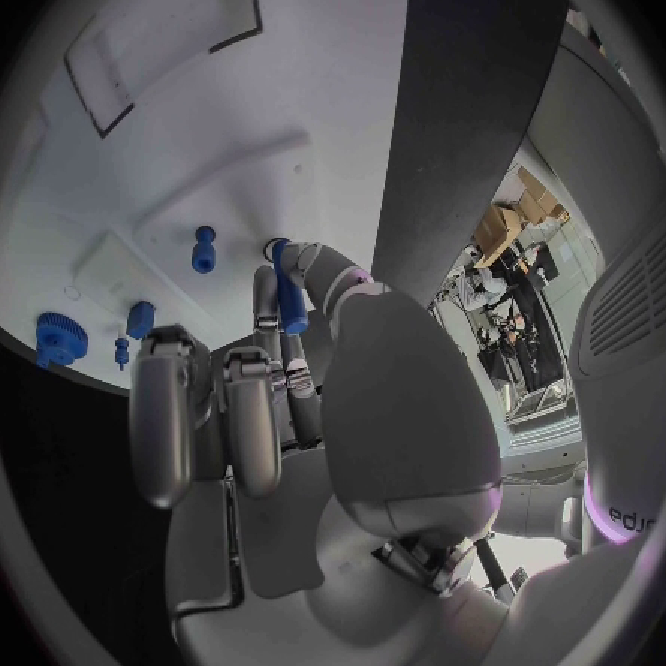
(1) Which of the point at x=217, y=322 and the point at x=416, y=114 is at the greater distance from the camera?
Solution: point at x=217, y=322
(2) State how much farther from the camera the point at x=389, y=154 is than the point at x=234, y=169. [millimetres] A rough figure will do. Leave out the unit.
Solution: 30
(3) What's the distance to the point at x=166, y=244 from the camera position? [millimetres] A rough figure will do. Leave out the unit.
Solution: 93
(4) how far away is the point at x=389, y=154 from the point at x=234, y=169
[millimetres] A rough figure will do. Leave out the unit.
Solution: 97
(5) If you stretched a string from the point at x=166, y=244 straight to the point at x=217, y=322, how long would it be? [millimetres] A rough figure will do. Leave out the unit.
Solution: 92
(6) Estimate how far from the lens the point at x=195, y=168 is. [millimetres] A rough figure will do. Leave out the unit.
Solution: 72
